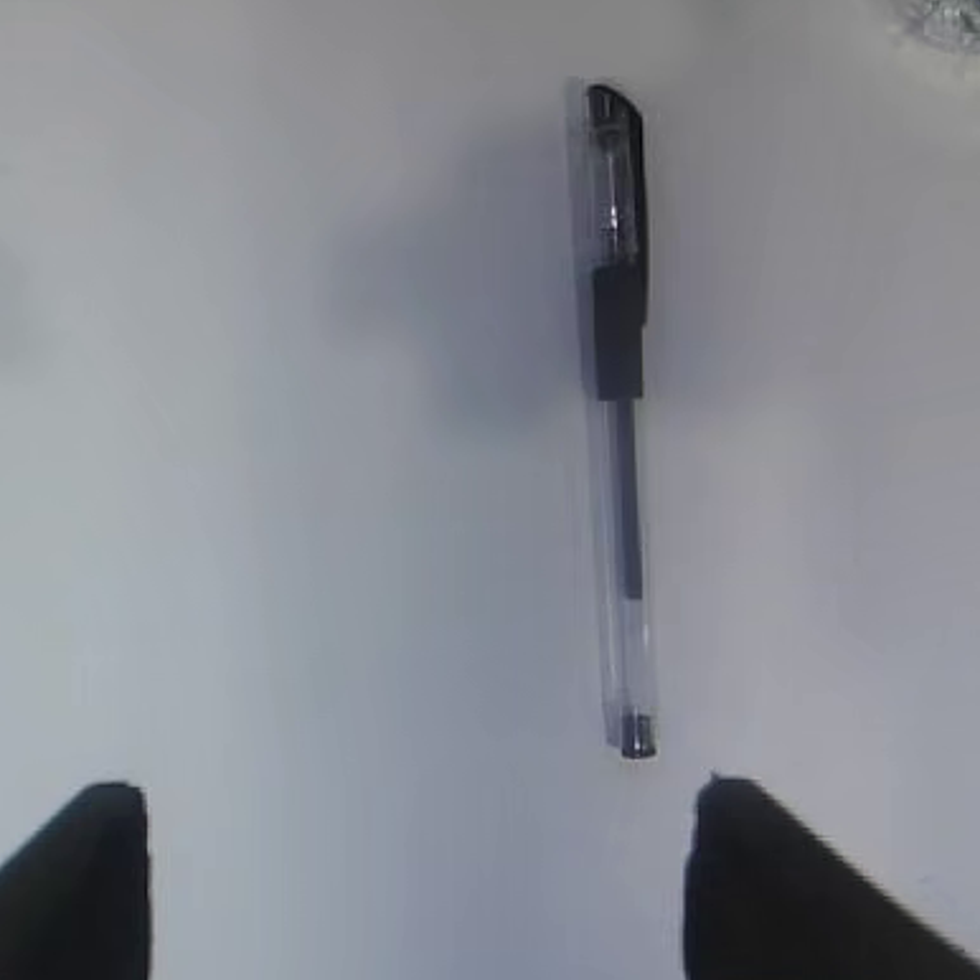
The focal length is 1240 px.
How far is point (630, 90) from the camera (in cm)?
28.1
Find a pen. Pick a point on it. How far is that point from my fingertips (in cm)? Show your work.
Where the fingertips would meet: pixel (420, 872), depth ~ 12.0 cm
Pen: pixel (618, 285), depth ~ 27.9 cm
Ahead = object depth - fingertip depth = 27.9 - 12.0 = 15.9 cm
Right of the fingertips ~ 4.7 cm
Down from the fingertips ~ -8.9 cm
Total distance = sqrt(ahead**2 + right**2 + down**2) = sqrt(15.9**2 + 4.7**2 + (-8.9)**2) = 18.8 cm
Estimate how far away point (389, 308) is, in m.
0.28
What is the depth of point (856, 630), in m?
0.30
